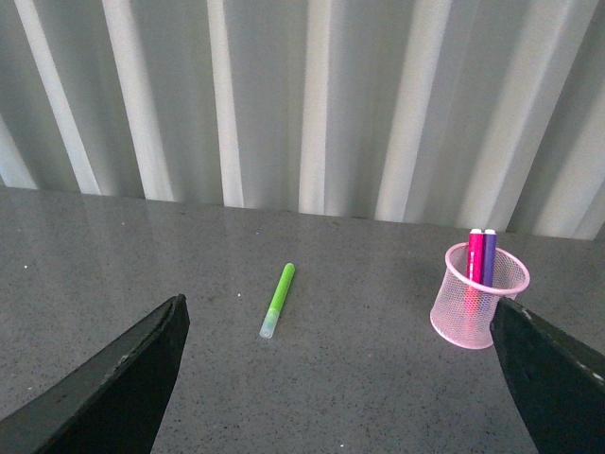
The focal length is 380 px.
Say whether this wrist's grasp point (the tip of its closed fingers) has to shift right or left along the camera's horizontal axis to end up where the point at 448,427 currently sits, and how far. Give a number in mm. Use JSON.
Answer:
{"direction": "right", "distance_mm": 134}

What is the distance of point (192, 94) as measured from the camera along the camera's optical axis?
2.091 ft

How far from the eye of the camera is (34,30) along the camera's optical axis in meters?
0.567

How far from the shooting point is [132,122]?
63.9 centimetres

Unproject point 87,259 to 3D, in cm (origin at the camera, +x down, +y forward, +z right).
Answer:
(4.2, 56.4, -32.2)

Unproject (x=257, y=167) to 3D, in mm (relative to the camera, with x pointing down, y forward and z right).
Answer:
(-115, 679, -79)

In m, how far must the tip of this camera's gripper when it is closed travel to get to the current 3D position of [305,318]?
0.390

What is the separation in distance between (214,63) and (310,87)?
5.92 inches

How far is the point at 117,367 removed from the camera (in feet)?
0.230

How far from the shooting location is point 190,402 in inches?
14.67

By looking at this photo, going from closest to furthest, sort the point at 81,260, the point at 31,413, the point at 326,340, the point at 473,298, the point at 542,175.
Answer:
the point at 31,413 < the point at 473,298 < the point at 326,340 < the point at 81,260 < the point at 542,175

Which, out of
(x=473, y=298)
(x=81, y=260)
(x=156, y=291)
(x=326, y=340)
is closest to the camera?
(x=473, y=298)

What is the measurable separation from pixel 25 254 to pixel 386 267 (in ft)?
1.803

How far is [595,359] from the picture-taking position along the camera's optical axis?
0.074 m

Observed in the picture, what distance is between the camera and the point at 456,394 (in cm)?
39.5

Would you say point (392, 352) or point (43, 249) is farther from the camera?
point (43, 249)

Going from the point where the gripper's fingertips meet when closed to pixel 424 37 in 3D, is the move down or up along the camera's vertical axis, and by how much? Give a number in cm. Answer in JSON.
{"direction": "up", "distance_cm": 29.1}

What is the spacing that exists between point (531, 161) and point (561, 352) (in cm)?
65.1

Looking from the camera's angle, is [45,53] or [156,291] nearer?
[156,291]

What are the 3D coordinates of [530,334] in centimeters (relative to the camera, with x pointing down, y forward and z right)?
(2.3, 8.4, 5.1)

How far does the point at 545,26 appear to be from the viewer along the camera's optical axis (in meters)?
0.504

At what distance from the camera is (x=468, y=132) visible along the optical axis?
63.4cm

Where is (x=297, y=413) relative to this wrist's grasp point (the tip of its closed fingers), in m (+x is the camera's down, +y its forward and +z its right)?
(0.157, 0.267, -0.013)

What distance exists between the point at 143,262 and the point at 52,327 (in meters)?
0.148

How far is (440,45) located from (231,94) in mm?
313
